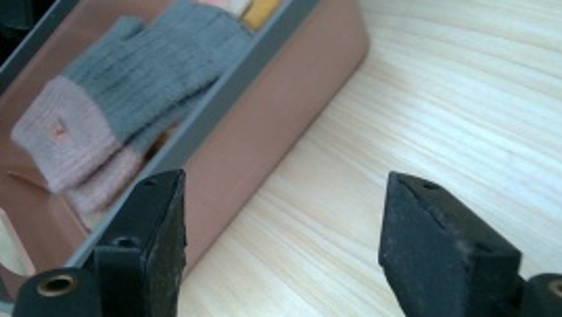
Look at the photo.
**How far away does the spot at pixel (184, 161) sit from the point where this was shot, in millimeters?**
215mm

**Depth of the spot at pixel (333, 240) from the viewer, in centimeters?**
25.2cm

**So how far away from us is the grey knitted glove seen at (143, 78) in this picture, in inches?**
10.7in

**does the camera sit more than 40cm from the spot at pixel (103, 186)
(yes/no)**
no

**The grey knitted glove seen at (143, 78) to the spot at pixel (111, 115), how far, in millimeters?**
31mm

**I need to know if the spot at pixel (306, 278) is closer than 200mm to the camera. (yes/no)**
no

